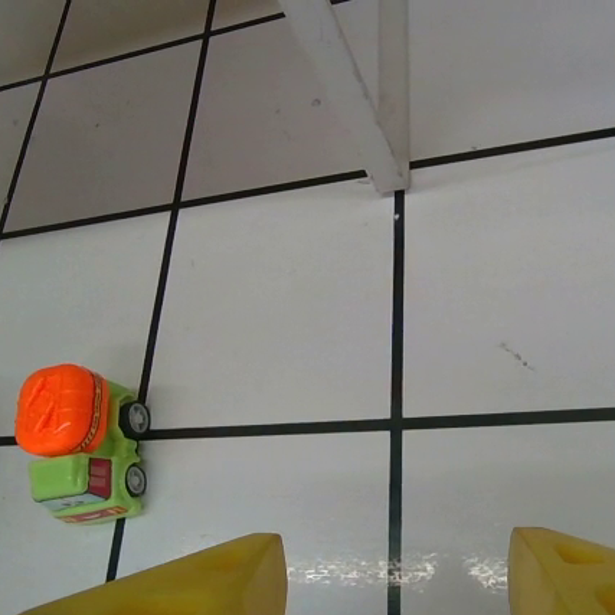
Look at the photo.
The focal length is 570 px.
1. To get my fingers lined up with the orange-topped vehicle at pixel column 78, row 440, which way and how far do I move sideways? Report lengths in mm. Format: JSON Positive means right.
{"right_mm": -99}
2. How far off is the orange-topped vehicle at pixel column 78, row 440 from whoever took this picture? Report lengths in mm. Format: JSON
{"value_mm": 179}
